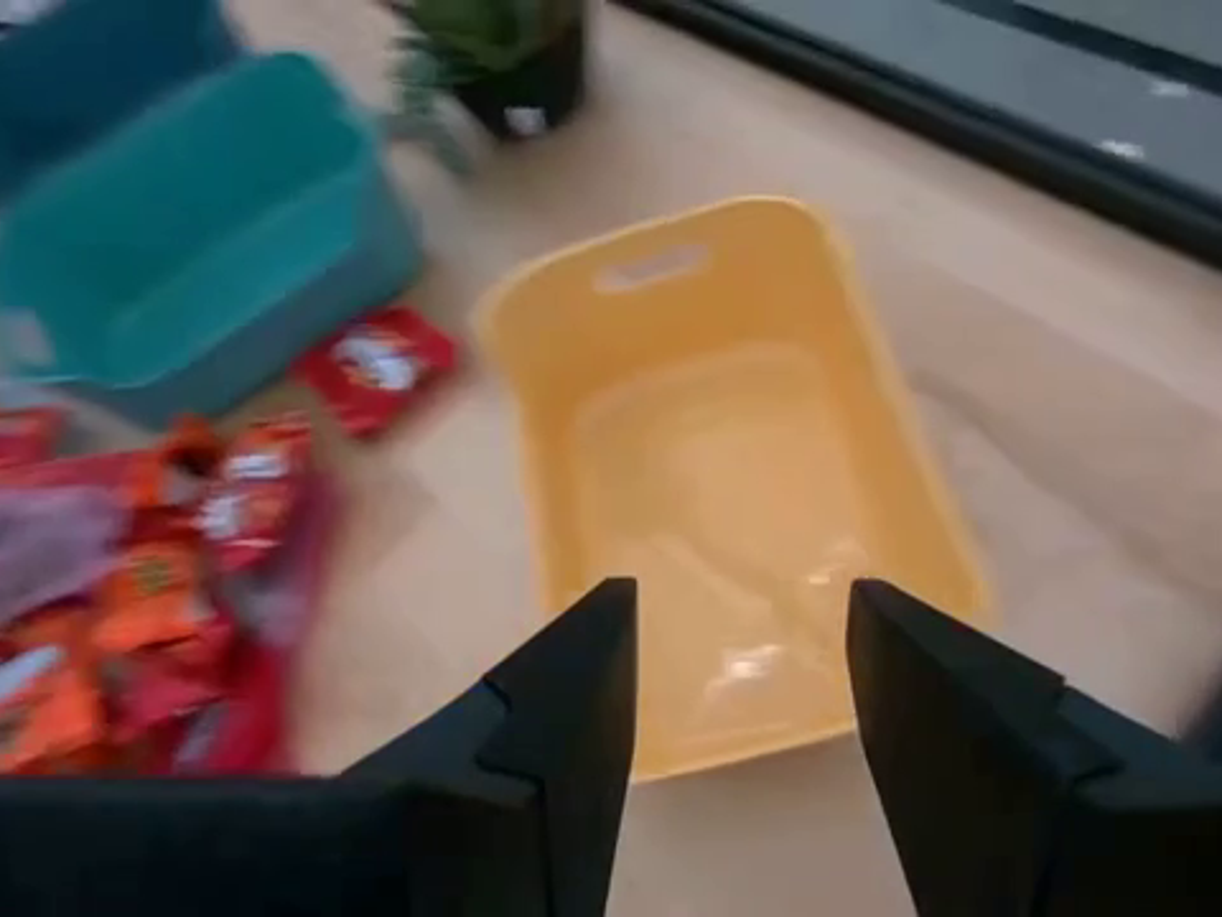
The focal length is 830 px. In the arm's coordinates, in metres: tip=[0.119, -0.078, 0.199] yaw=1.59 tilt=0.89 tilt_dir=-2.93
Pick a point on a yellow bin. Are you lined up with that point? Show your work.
Yellow bin: at (731, 482)
Going straight down, the gripper lands at: (845, 805)
Offset right in the picture ≈ -0.035 m
Offset up in the picture ≈ 0.129 m
Picture right, in the arm's axes = (cos(yaw), sin(yaw)) = (cos(1.59), sin(1.59)) = (-0.019, 1.000)
Picture up, in the arm's axes = (-sin(yaw), cos(yaw)) = (-1.000, -0.019)
Move = offset right * picture right + offset up * picture up = -0.035 * (-0.019, 1.000) + 0.129 * (-1.000, -0.019) = (-0.128, -0.037) m
New position = tip + move = (0.119, -0.078) + (-0.128, -0.037) = (-0.009, -0.115) m
Length of the move = sqrt((-0.128)^2 + (-0.037)^2) = 0.133 m
Lined up (within 0.02 m)? 0.133 >= 0.02, so no
